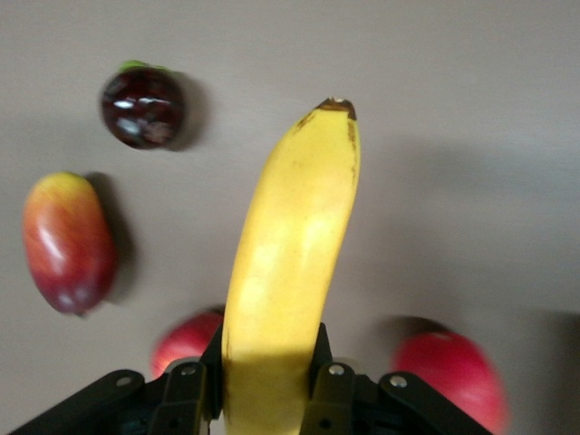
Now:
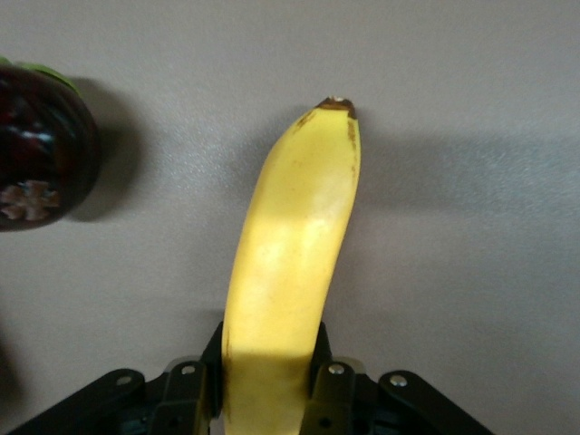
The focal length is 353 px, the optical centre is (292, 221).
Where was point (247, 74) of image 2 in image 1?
[263, 70]
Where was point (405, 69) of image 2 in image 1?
[348, 68]
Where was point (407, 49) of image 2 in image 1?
[350, 57]
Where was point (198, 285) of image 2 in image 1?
[231, 188]
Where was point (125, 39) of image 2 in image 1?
[199, 49]
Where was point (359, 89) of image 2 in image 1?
[323, 79]
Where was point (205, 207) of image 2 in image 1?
[237, 143]
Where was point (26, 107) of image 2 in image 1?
[158, 86]
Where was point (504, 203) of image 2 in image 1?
[403, 145]
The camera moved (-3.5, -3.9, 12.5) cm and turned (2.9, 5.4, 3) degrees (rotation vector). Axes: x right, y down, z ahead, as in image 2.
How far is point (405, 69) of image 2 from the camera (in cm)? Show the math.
In image 1: (348, 68)
Lens distortion: small
Corrected for the turn = (348, 68) rotated by (-2.9, -5.4, -3) degrees = (306, 88)
Disparity in x = 306 - 405 = -99 px
Pixels from centre = 306 - 292 = 14 px
Depth = (focal length * move right - pixels from centre * move ahead) / disparity = (353 * (-3.5) - 14 * 12.5) / (-99) = (-1235.5 - 175) / (-99) = -1410.5 / (-99) = 14.2 cm
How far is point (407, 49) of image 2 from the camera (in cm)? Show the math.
In image 1: (350, 57)
Lens distortion: small
Corrected for the turn = (350, 57) rotated by (-2.9, -5.4, -3) degrees = (307, 78)
Disparity in x = 307 - 407 = -100 px
Pixels from centre = 307 - 292 = 15 px
Depth = (focal length * move right - pixels from centre * move ahead) / disparity = (353 * (-3.5) - 15 * 12.5) / (-100) = (-1235.5 - 187.5) / (-100) = -1423 / (-100) = 14.2 cm
